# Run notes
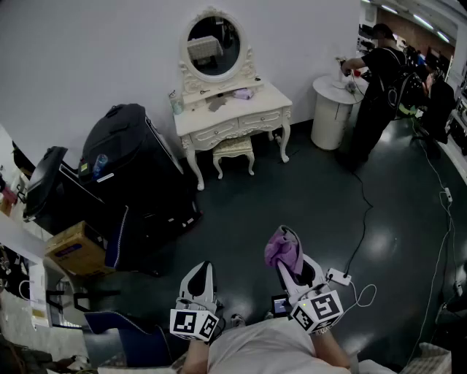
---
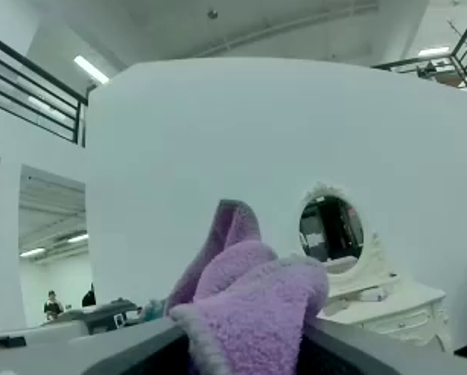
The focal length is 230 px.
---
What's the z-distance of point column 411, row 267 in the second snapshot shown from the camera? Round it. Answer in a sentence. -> The depth of point column 411, row 267 in the second snapshot shown is 4 feet.
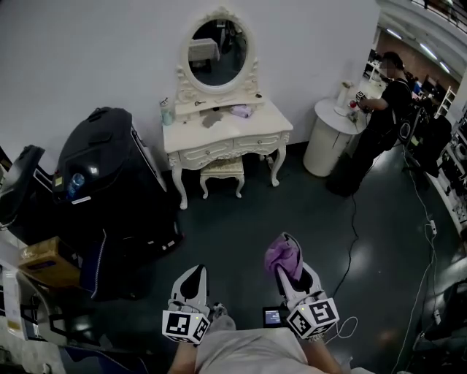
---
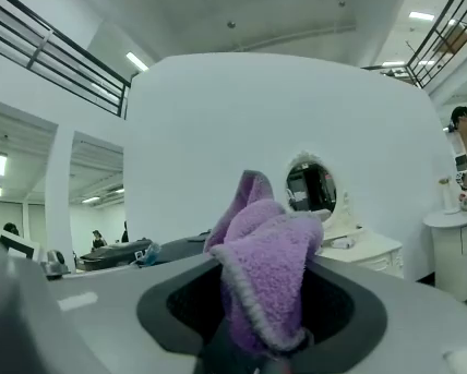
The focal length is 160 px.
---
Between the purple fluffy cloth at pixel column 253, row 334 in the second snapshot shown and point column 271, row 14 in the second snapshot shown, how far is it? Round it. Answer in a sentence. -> Between point column 271, row 14 in the second snapshot shown and the purple fluffy cloth at pixel column 253, row 334 in the second snapshot shown, the distance is 18 feet.
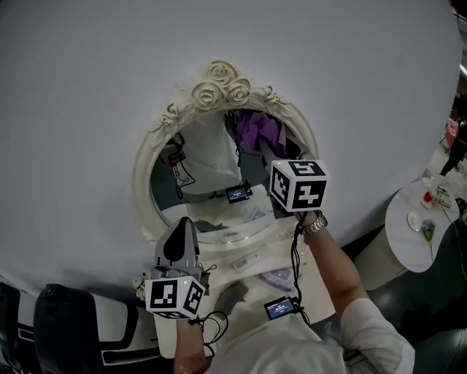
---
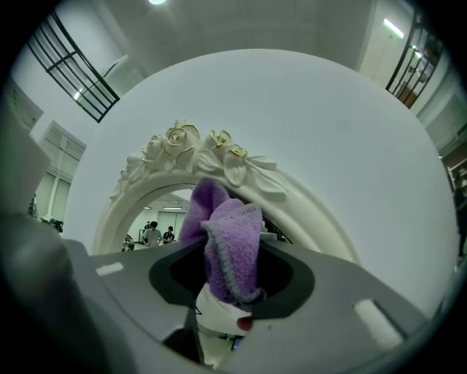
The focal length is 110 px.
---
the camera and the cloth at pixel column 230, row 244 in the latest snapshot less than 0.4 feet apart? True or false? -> True.
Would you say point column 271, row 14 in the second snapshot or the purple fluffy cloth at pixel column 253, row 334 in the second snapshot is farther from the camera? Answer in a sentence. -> Of the pair point column 271, row 14 in the second snapshot and the purple fluffy cloth at pixel column 253, row 334 in the second snapshot, the one farther out is point column 271, row 14 in the second snapshot.
